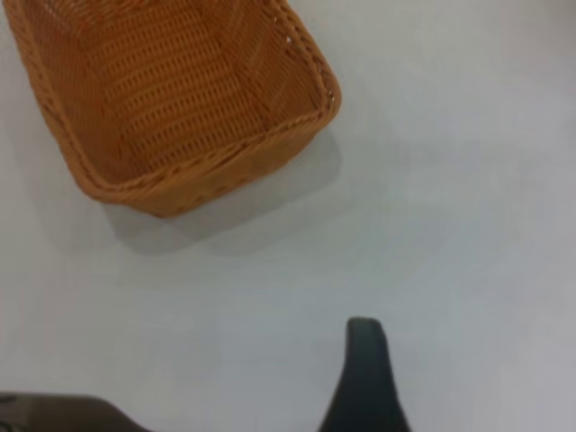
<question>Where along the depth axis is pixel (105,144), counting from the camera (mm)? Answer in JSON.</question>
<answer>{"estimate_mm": 453}</answer>
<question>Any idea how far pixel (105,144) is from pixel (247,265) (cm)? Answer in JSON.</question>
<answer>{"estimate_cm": 15.4}</answer>
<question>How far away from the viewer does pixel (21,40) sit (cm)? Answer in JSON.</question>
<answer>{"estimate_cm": 43.3}</answer>
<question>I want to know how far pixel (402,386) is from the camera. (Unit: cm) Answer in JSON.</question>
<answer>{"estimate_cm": 40.6}</answer>
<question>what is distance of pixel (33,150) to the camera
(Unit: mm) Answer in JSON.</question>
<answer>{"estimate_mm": 489}</answer>
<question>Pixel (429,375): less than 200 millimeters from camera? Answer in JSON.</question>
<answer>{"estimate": false}</answer>
